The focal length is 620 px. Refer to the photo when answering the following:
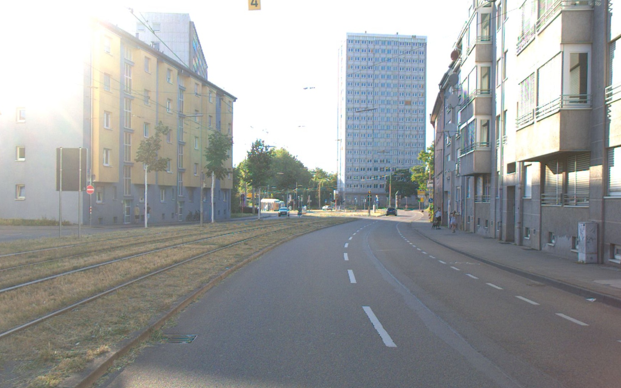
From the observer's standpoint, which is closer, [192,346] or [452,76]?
[192,346]

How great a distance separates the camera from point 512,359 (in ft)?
21.1

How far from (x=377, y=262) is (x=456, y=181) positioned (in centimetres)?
3125

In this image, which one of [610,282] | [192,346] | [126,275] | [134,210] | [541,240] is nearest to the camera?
[192,346]

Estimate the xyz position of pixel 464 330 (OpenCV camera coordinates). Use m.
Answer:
(1.94, 1.64, 7.83)

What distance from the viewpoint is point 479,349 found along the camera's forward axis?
22.4 feet

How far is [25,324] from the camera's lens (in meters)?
7.13

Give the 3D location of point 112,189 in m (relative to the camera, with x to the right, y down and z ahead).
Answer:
(-16.08, -0.34, 50.42)

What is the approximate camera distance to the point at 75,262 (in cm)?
1356

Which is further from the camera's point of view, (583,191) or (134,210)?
(134,210)

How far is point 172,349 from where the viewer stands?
257 inches

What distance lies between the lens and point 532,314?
30.4 feet

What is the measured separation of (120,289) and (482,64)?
2792 cm

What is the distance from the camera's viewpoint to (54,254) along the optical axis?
15359mm

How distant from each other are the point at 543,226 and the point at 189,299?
17389mm

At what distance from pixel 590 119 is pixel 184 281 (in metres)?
12.9

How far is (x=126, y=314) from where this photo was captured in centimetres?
769

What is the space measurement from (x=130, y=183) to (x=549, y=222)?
1570 inches

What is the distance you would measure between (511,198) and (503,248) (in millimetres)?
6420

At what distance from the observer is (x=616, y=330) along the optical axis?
8122 mm

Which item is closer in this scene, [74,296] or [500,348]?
[500,348]

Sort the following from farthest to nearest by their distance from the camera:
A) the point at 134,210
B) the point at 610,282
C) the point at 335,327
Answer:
the point at 134,210 > the point at 610,282 > the point at 335,327

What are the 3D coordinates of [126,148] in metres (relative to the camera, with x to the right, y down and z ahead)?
(-15.87, -3.71, 53.38)
